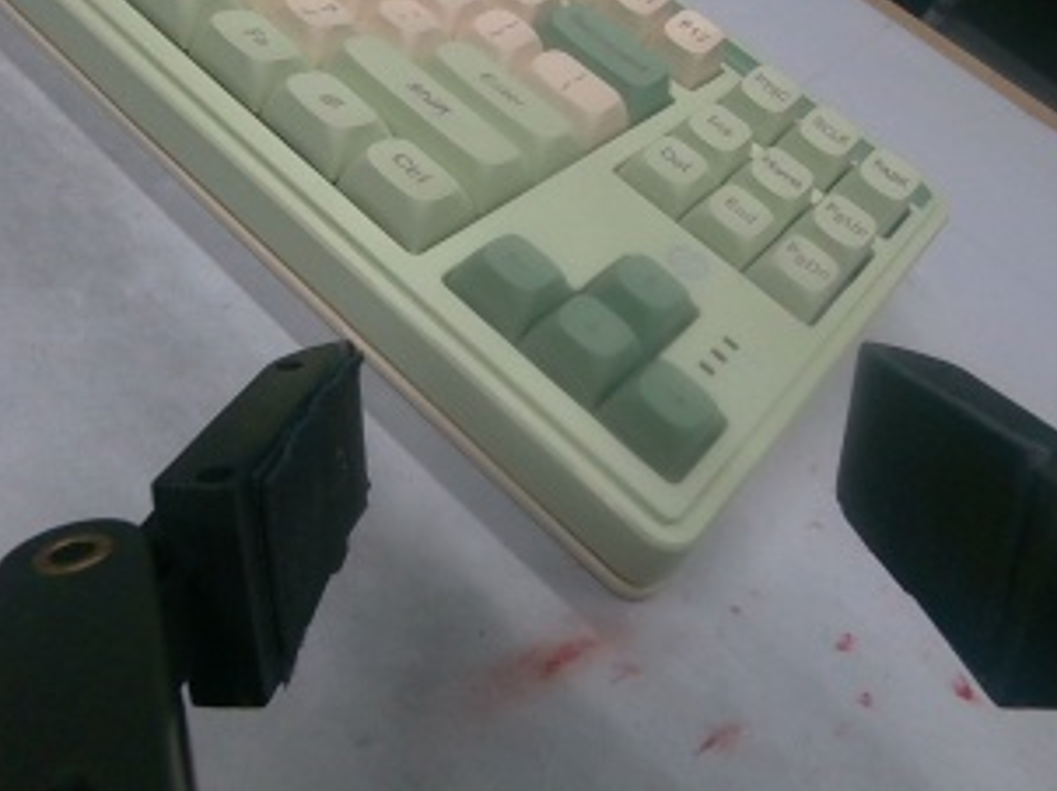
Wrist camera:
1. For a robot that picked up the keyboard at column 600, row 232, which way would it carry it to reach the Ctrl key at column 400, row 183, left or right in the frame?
left
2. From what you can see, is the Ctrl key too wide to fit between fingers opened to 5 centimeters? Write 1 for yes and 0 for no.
0
